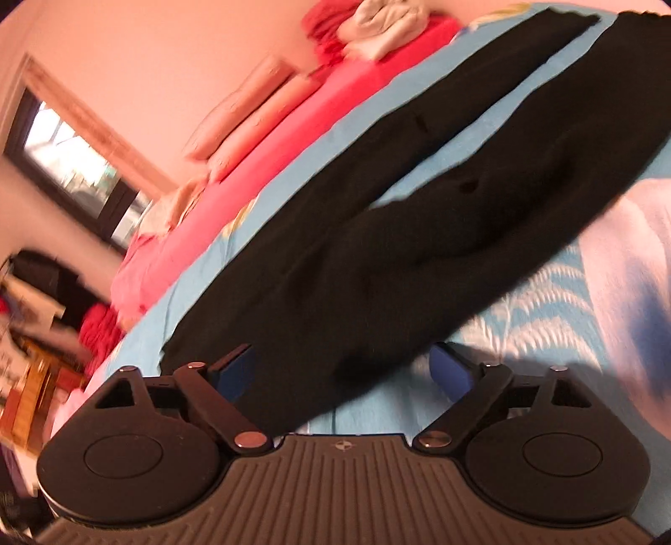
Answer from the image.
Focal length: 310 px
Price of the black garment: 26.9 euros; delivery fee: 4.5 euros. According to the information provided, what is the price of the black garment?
26.9 euros

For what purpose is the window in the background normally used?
It is normally used to let daylight and fresh air into the room.

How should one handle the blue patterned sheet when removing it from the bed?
One should lift it gently from the corners and avoid pulling hard, so that the fabric does not tear.

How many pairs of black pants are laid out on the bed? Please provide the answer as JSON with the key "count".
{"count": 1}

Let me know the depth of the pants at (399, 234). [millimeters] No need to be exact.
About 174 mm

